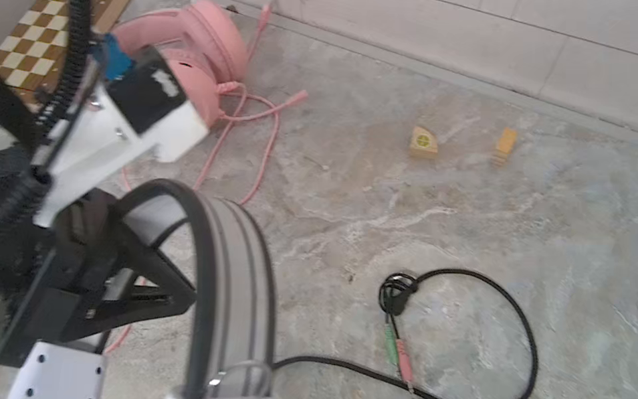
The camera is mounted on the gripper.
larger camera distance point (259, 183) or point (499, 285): Point (259, 183)
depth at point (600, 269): 459 mm
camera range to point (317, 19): 654 mm
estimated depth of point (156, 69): 206 mm
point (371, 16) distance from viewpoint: 608 mm
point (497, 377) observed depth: 417 mm
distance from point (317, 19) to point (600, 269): 456 mm
